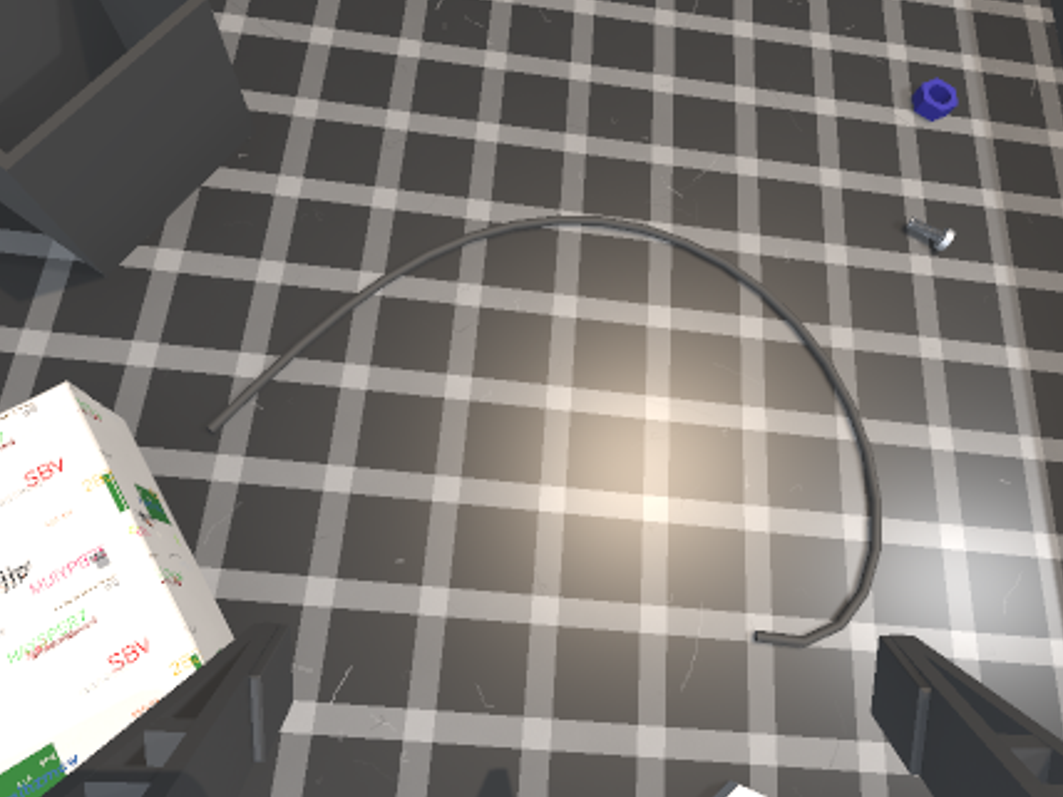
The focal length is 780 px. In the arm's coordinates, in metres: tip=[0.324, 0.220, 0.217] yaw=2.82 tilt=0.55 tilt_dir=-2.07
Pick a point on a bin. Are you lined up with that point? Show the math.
Bin: at (38, 53)
Spot straight below the gripper: (502, 647)
Error right in the image: about -0.216 m
Error up in the image: about 0.240 m
Image right, in the arm's axes = (cos(yaw), sin(yaw)) = (cos(2.82), sin(2.82)) = (-0.949, 0.316)
Image up, in the arm's axes = (-sin(yaw), cos(yaw)) = (-0.316, -0.949)
Move = error right * image right + error up * image up = -0.216 * (-0.949, 0.316) + 0.240 * (-0.316, -0.949) = (0.129, -0.296) m
Goal = tip + move = (0.324, 0.220) + (0.129, -0.296) = (0.453, -0.076) m
Length of the move = sqrt(0.129^2 + (-0.296)^2) = 0.323 m
Lined up (within 0.02 m)? 0.323 >= 0.02, so no
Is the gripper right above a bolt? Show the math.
Bolt: at (932, 232)
Spot straight below the gripper: (502, 647)
Error right in the image: about 0.213 m
Error up in the image: about 0.203 m
Image right, in the arm's axes = (cos(yaw), sin(yaw)) = (cos(2.82), sin(2.82)) = (-0.949, 0.316)
Image up, in the arm's axes = (-sin(yaw), cos(yaw)) = (-0.316, -0.949)
Move = error right * image right + error up * image up = 0.213 * (-0.949, 0.316) + 0.203 * (-0.316, -0.949) = (-0.266, -0.125) m
Goal = tip + move = (0.324, 0.220) + (-0.266, -0.125) = (0.058, 0.095) m
Length of the move = sqrt((-0.266)^2 + (-0.125)^2) = 0.294 m
Lined up (within 0.02 m)? 0.294 >= 0.02, so no
